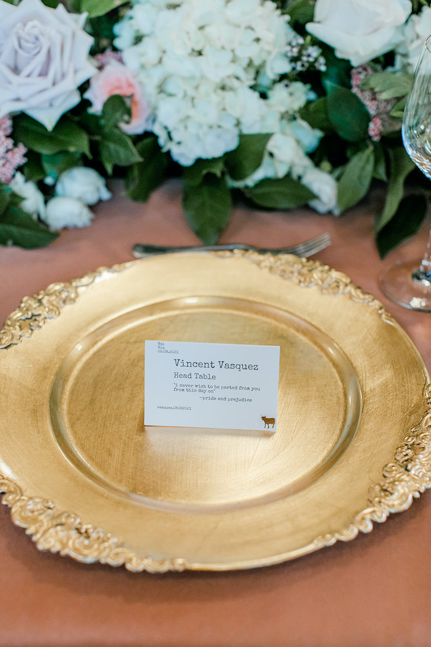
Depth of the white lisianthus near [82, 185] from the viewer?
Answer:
31.5 inches
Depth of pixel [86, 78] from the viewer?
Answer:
29.3 inches
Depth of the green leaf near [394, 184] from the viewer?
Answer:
30.2 inches
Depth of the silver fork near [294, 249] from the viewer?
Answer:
30.0 inches
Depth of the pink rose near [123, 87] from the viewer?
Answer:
29.9 inches
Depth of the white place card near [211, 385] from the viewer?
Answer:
23.5 inches
